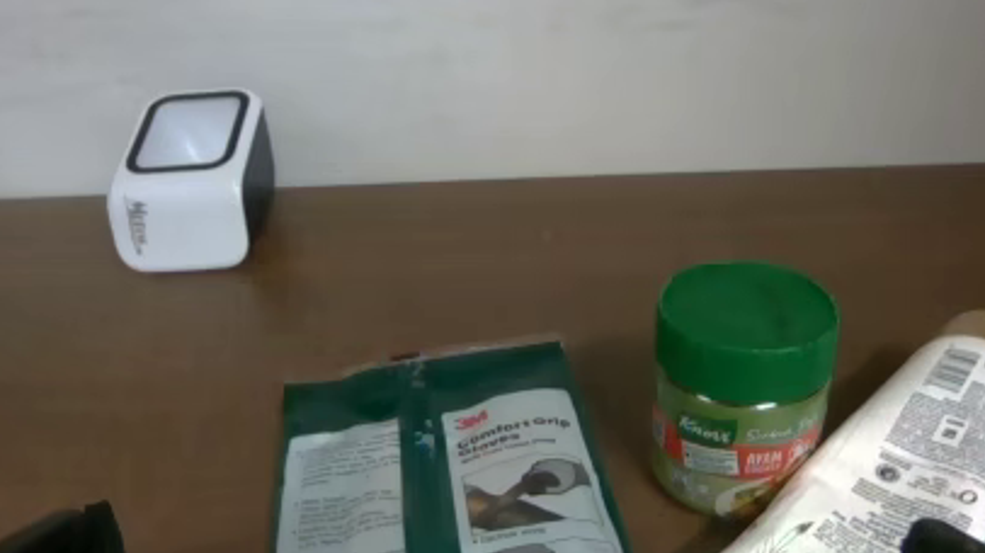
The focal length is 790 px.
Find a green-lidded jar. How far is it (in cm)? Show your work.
Pixel: (748, 314)
Opposite edges: (740, 515), (748, 263)
Size in the image = √((748 − 740)² + (515 − 263)²) = 252 px
Actual size ≈ 9.8 cm
Depth = focal length × actual size ÷ size in the image = 790 × 9.8 ÷ 252 = 30.7 cm
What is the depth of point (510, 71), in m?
0.59
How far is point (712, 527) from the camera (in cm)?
30.9
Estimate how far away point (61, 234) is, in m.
0.60
